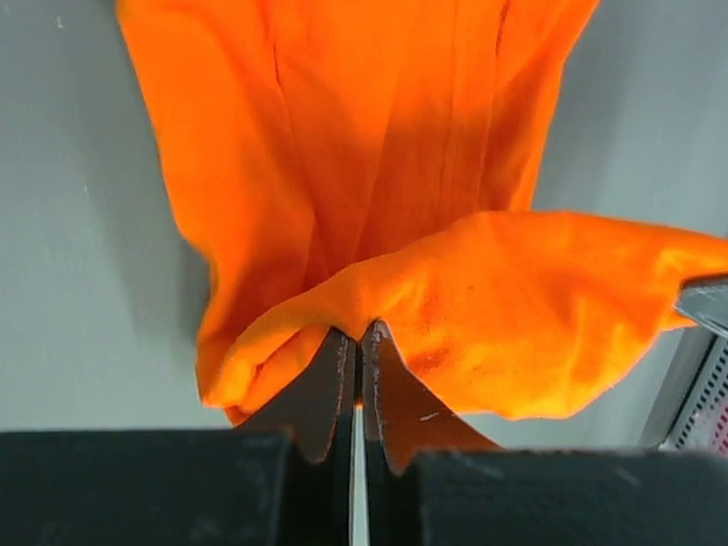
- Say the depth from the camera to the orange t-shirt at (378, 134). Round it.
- 25 cm
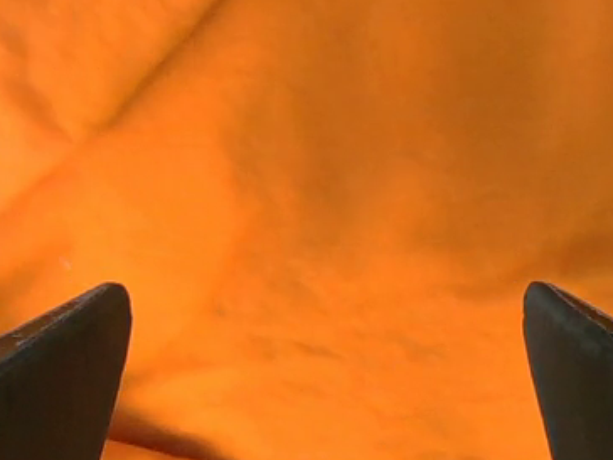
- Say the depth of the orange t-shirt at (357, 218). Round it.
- 18 cm
